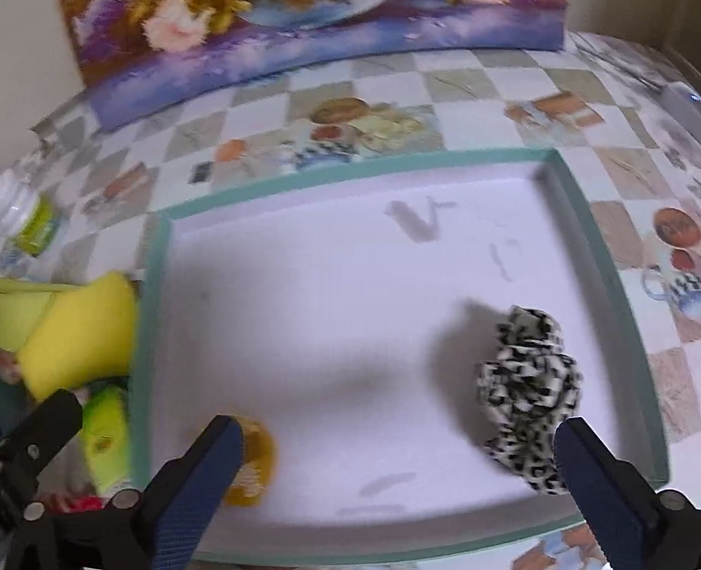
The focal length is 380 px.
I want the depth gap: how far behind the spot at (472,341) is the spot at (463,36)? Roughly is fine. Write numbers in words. Five inches.
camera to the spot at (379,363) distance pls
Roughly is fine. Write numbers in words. Eight inches.
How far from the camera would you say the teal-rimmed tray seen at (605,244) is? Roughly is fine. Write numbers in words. Eight inches.
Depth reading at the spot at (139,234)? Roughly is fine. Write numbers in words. Twelve inches.
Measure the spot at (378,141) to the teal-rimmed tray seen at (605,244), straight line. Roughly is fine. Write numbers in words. Eight inches.
